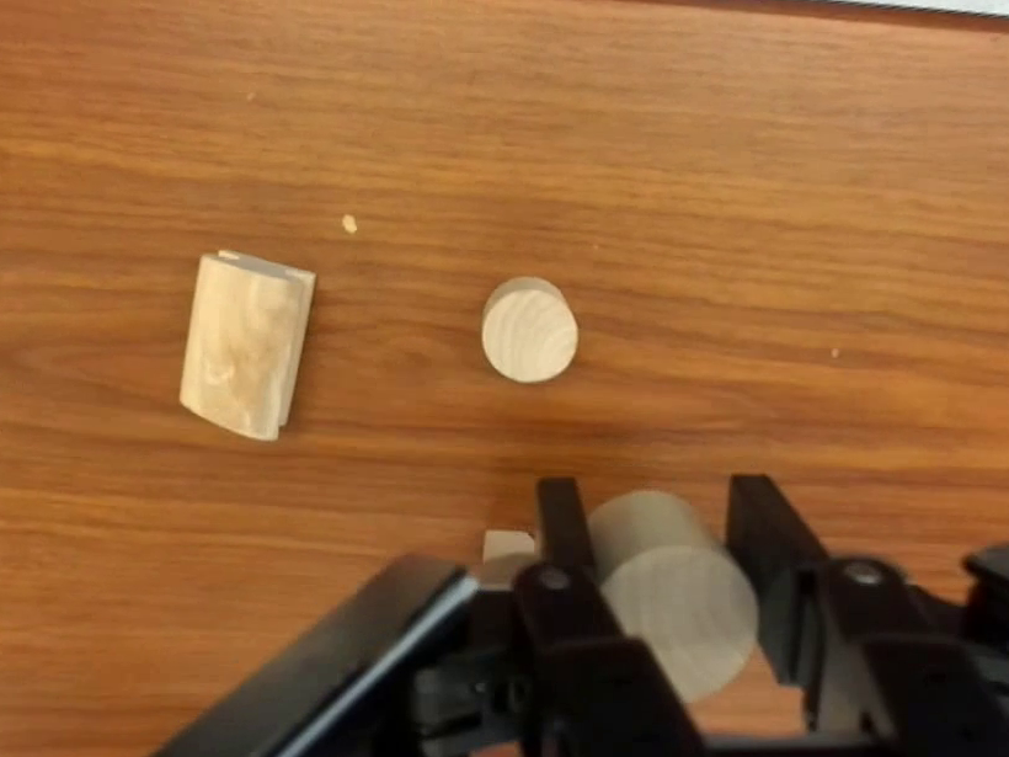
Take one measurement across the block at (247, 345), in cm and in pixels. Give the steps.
Real span: about 3.4 cm
Edges: (188, 334), (299, 356)
Span in the image = sqrt((299 - 188)^2 + (356 - 334)^2) = 113 px
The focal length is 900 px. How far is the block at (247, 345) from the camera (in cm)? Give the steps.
Depth = focal length * real span / span in the image = 900 * 3.4 / 113 = 27.1 cm
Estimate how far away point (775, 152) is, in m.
0.291
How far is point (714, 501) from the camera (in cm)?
32.7
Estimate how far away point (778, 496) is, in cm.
15.4
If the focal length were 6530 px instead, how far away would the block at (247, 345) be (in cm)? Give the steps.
Depth = focal length * real span / span in the image = 6530 * 3.4 / 113 = 196.5 cm
